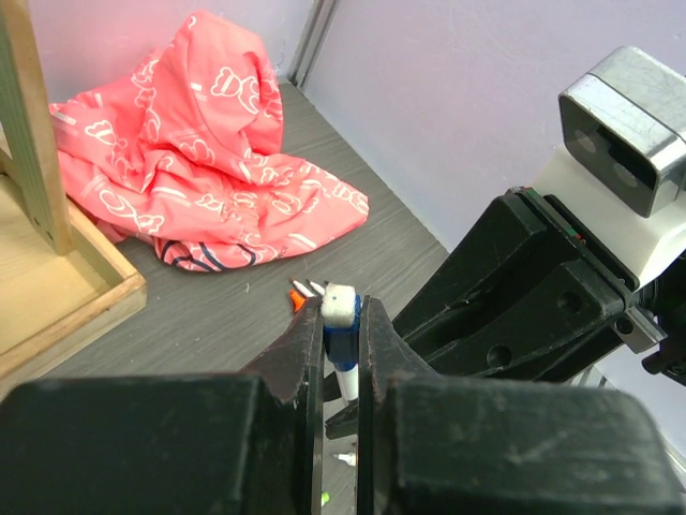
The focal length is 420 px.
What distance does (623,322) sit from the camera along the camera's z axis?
148mm

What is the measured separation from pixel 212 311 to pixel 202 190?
0.14 meters

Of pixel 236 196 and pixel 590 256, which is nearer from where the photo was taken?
pixel 590 256

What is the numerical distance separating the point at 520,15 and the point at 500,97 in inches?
4.01

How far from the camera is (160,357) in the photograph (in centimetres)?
42.8

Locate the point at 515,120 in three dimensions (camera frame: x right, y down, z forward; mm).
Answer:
(244, -197, 594)

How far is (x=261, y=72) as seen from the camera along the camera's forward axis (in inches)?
18.78

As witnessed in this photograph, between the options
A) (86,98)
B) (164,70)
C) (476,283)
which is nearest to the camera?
(476,283)

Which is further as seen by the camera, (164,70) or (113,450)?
(164,70)

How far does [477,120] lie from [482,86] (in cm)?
4.8

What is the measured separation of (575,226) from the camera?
0.16 meters

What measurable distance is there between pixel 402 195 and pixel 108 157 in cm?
48.6

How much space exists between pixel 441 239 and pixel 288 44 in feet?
1.44

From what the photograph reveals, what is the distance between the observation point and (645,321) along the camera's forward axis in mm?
145

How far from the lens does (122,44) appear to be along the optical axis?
529 mm

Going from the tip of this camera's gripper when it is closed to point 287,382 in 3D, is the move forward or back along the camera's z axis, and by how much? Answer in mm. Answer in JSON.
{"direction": "back", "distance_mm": 75}

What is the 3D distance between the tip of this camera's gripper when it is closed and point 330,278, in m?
0.42

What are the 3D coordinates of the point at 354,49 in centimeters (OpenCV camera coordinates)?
(1.8, -35.7, 71.4)

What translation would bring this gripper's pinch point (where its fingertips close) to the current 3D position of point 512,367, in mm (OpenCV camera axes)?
(72, 28, 23)

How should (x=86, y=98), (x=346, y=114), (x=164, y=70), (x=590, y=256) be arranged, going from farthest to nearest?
1. (x=346, y=114)
2. (x=86, y=98)
3. (x=164, y=70)
4. (x=590, y=256)

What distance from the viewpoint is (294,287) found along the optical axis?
536mm

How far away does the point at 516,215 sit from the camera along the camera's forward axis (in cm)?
15.9

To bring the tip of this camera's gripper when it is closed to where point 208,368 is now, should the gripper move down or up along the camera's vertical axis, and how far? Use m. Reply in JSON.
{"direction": "down", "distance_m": 0.098}

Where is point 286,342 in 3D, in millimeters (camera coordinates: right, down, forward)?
(-13, 20, 99)

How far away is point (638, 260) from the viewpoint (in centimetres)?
14.6

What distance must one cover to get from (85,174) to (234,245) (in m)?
0.17

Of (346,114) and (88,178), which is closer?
(88,178)
